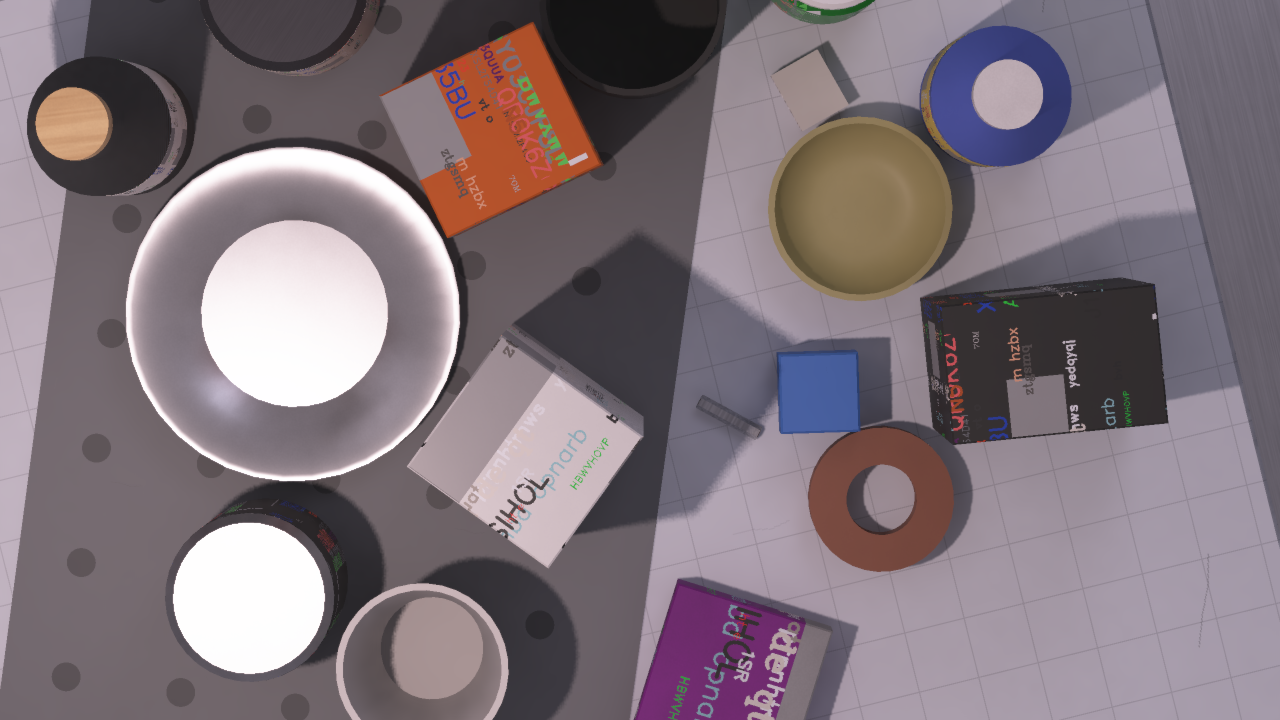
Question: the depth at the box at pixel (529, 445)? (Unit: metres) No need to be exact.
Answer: 2.1 m or so.

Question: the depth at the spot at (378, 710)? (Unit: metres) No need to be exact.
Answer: Its depth is about 2.3 m.

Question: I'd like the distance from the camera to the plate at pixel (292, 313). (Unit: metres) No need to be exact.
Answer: I'd say 2.3 m.

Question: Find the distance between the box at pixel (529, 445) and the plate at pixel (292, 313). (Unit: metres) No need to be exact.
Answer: Around 0.2 m.

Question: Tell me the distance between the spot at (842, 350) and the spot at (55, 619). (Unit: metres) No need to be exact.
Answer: ~0.4 m

